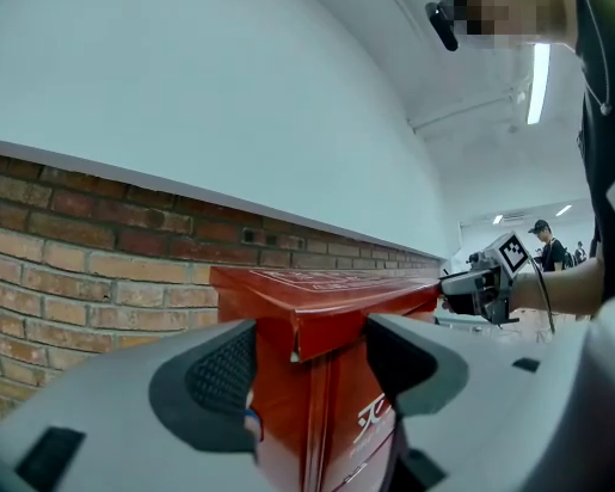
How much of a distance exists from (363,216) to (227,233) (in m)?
0.51

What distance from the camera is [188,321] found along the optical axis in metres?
0.40

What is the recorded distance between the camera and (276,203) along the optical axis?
0.43m

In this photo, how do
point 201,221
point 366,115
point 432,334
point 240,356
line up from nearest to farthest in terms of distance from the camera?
point 432,334
point 240,356
point 201,221
point 366,115

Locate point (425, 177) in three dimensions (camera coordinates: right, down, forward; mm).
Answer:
(1367, -773, 1750)

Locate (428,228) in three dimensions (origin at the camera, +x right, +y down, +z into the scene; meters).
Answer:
(1.194, -0.153, 1.574)

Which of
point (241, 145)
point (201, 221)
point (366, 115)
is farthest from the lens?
point (366, 115)

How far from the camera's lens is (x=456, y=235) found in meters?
2.67

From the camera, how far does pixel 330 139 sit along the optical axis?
0.58m

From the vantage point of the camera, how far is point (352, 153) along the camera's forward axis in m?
0.68

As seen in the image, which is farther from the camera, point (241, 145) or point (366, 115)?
point (366, 115)

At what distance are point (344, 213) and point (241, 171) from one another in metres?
0.37

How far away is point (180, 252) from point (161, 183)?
0.18m

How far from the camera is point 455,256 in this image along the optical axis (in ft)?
9.22

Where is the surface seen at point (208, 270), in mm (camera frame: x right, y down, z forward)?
(-258, 67, 439)

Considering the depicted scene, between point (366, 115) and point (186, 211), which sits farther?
point (366, 115)

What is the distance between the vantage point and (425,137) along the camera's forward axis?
6.963 feet

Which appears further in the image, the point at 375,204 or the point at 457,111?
the point at 457,111

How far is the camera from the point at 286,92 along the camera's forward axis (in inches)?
17.74

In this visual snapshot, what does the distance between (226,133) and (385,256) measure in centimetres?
108.7

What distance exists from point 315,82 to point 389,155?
2.190ft

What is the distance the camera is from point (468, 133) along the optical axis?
1.84 m

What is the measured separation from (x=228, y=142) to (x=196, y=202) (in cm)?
17.7
